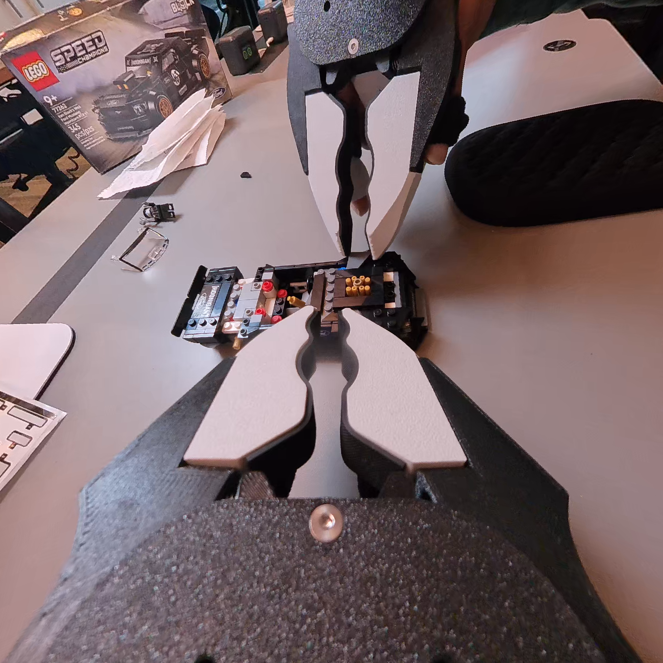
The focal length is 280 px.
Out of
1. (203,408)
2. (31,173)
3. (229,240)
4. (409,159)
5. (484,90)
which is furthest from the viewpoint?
(31,173)

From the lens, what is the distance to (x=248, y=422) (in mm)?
71

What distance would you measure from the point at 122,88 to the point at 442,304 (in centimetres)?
54.1

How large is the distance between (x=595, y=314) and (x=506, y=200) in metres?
0.10

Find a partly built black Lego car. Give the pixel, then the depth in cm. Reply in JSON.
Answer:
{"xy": [358, 290], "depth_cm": 17.6}

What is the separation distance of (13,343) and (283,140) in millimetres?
376

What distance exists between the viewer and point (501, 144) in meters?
0.24

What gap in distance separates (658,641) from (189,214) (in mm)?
440

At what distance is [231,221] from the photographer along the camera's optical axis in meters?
0.30

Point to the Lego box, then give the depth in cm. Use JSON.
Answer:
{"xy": [118, 82], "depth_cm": 39.2}

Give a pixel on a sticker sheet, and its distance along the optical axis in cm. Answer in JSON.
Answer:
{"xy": [21, 430], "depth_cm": 20.0}

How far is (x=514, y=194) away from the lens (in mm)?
209

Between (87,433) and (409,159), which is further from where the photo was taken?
(87,433)

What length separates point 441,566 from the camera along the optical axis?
44 mm

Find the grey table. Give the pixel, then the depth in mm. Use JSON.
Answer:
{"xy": [502, 323], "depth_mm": 179}

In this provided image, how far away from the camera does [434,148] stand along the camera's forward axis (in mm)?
156

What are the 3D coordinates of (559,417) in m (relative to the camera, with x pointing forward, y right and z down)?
(0.145, 0.119, 0.045)

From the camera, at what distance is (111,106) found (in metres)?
0.40

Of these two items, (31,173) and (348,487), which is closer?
(348,487)

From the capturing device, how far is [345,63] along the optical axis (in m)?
0.14

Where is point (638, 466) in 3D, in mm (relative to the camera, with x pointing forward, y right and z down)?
(129, 142, 62)
